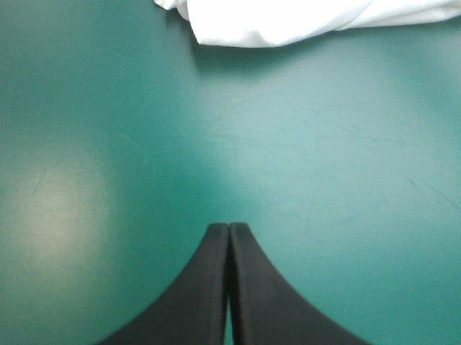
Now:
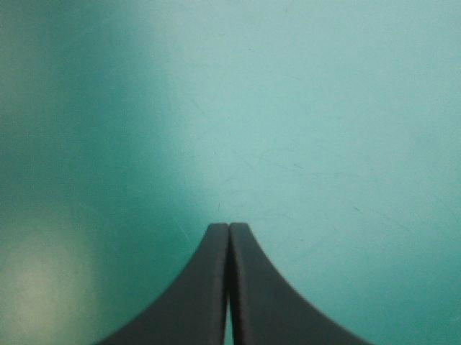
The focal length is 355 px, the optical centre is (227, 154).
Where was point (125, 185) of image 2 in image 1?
[170, 123]
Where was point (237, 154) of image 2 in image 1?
[292, 105]
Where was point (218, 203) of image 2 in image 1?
[264, 154]
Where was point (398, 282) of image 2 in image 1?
[442, 263]
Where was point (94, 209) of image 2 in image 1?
[136, 143]
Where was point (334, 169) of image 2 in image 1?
[395, 136]
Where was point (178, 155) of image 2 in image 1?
[229, 98]
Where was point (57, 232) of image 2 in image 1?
[97, 161]
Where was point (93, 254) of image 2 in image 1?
[130, 187]
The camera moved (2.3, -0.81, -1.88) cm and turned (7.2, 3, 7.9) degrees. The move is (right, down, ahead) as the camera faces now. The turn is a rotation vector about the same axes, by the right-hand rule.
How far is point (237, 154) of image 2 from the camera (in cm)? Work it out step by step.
Match in image 1: (292, 105)
Lens distortion: small
Without the rotation = (292, 105) rotated by (-7.2, -3, -7.9) degrees = (268, 143)
Parallax in x = 268 − 237 = 31 px
Pixels from centre = 268 − 227 = 41 px
Depth = (focal length × move right − pixels from centre × move ahead) / parallax = (355 × 2.3 − 41 × (-1.88)) / 31 = (816.5 − (-77.08)) / 31 = 893.58 / 31 = 28.8 cm
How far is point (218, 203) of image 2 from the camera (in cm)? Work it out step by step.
Match in image 1: (264, 154)
Lens distortion: small
Without the rotation = (264, 154) rotated by (-7.2, -3, -7.9) degrees = (248, 195)
Parallax in x = 248 − 218 = 30 px
Pixels from centre = 248 − 227 = 21 px
Depth = (focal length × move right − pixels from centre × move ahead) / parallax = (355 × 2.3 − 21 × (-1.88)) / 30 = (816.5 − (-39.48)) / 30 = 855.98 / 30 = 28.5 cm
